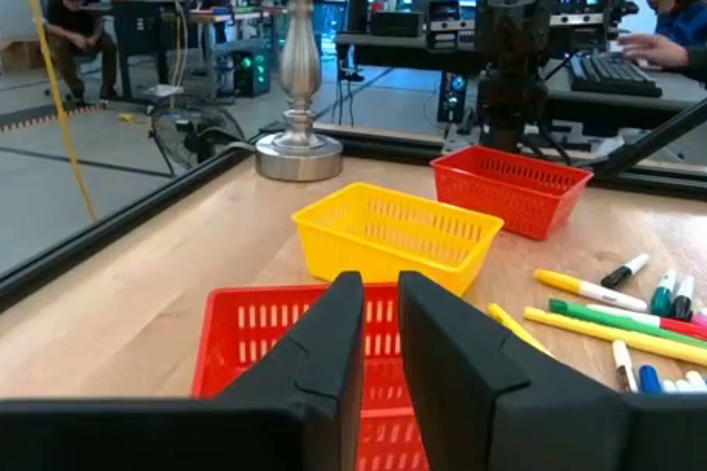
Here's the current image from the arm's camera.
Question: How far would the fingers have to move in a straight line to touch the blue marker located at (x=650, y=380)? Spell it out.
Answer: thirteen inches

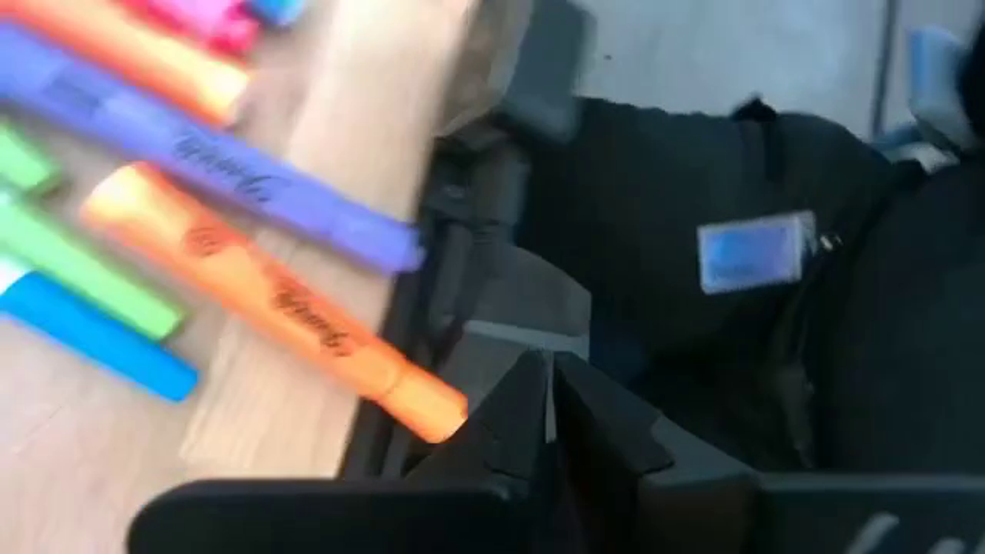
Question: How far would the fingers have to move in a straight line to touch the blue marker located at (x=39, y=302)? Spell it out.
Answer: five inches

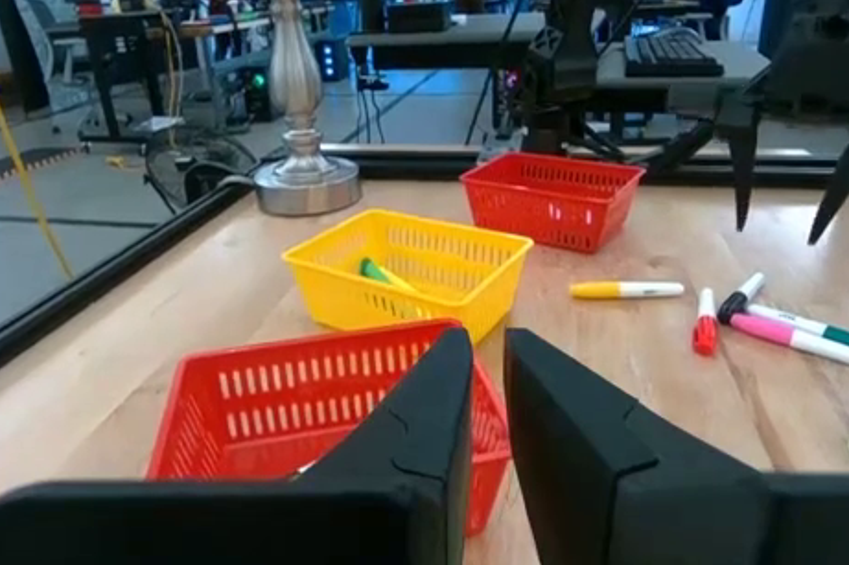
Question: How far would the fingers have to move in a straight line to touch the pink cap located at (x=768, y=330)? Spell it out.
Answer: fifteen inches

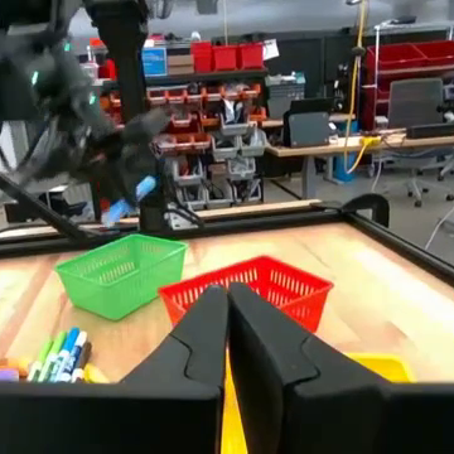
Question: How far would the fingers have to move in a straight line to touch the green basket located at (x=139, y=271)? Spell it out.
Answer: fifteen inches

